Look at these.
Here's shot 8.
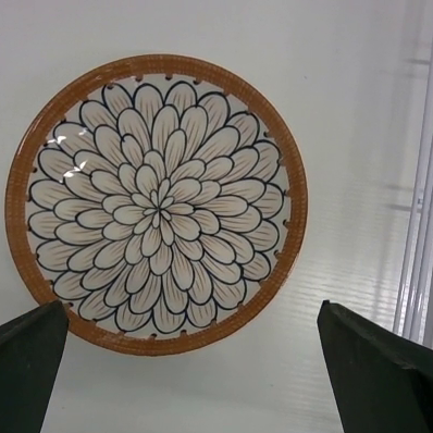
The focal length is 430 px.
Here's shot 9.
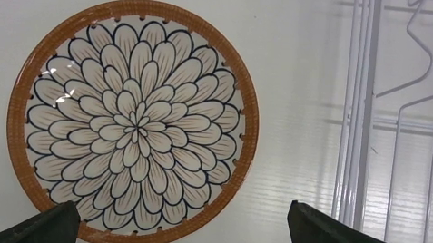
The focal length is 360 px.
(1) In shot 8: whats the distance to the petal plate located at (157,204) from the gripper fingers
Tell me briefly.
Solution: roughly 0.176 m
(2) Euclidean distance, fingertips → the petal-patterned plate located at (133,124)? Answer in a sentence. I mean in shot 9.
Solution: That's about 0.180 m.
